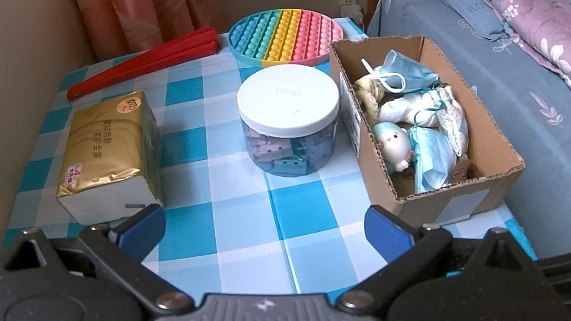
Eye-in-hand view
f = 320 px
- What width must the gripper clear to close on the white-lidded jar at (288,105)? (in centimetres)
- Close to 8.9cm.
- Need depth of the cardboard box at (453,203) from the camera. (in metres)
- About 0.225m.
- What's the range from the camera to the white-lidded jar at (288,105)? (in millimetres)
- I'd estimate 290mm.
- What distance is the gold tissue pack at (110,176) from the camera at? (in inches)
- About 10.1in from the camera.
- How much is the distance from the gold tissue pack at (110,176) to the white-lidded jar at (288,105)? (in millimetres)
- Estimated: 176mm.
